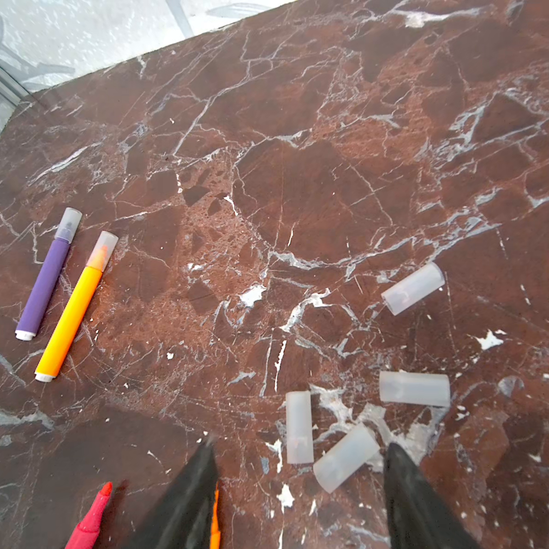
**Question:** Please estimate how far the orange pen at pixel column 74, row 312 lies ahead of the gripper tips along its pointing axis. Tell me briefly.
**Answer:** Roughly 0.17 m.

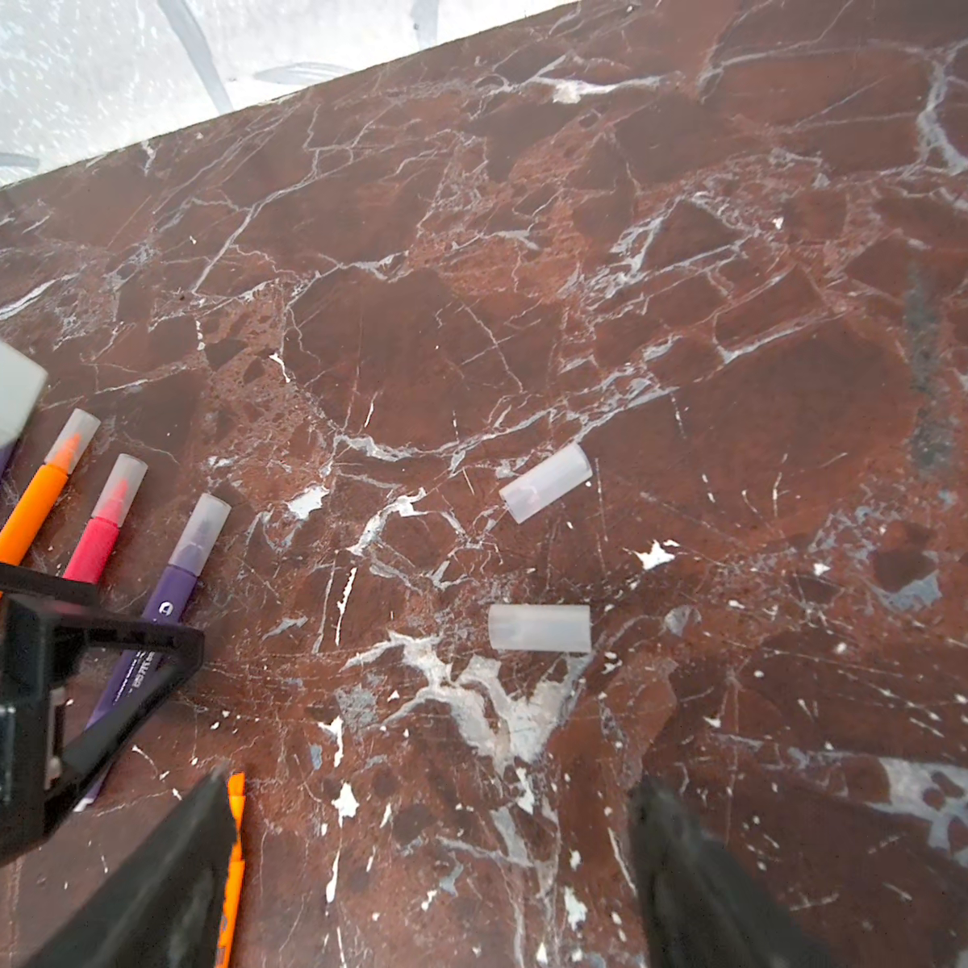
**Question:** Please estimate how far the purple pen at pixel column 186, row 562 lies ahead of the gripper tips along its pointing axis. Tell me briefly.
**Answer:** Roughly 0.15 m.

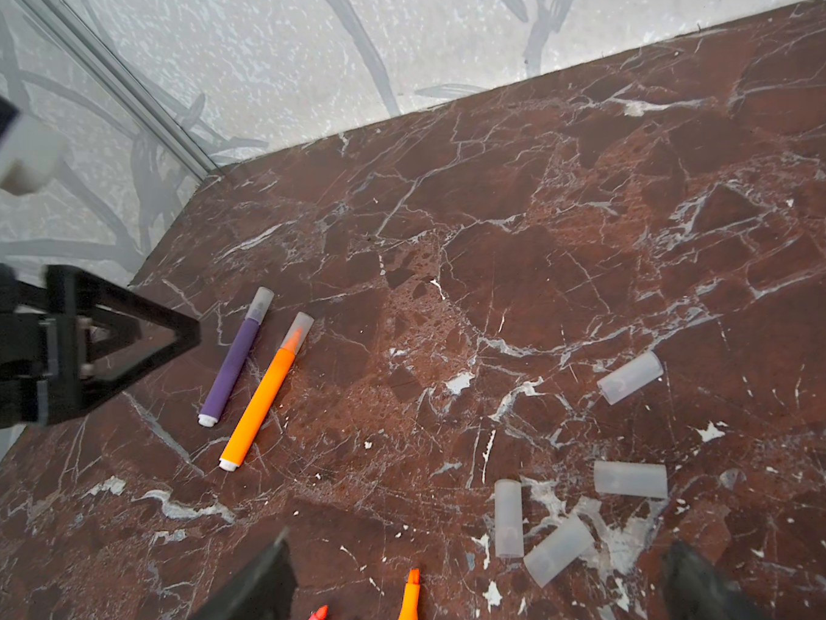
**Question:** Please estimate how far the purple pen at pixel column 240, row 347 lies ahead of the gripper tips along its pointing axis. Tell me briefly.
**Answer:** Roughly 0.28 m.

